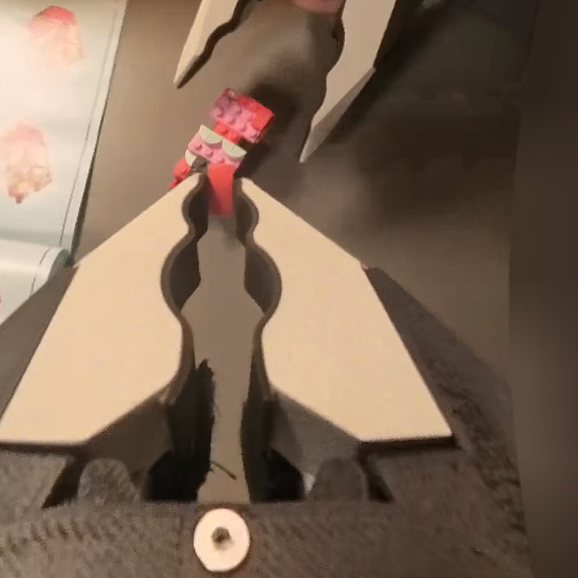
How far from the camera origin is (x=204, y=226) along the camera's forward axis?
13.5cm

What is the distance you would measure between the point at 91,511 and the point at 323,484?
2.9cm

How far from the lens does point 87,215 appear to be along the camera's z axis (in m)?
0.276

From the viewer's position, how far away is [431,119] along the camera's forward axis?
335mm

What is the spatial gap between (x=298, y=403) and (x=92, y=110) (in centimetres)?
28.5

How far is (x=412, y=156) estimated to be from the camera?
32.9cm

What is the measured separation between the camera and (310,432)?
0.236 ft

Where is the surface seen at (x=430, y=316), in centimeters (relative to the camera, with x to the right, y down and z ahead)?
(2.5, 0.4, 9.1)

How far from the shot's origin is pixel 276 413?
0.243 feet

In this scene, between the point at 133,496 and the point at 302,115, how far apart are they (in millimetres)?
298

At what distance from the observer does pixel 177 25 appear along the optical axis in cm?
30.2

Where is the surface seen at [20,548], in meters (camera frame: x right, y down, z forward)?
(-0.029, 0.028, 0.050)

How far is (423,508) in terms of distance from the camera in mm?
64

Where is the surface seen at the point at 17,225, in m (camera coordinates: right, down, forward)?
(-0.170, -0.039, 0.261)

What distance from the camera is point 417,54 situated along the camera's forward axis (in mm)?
340

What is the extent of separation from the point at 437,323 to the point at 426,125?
0.932 feet
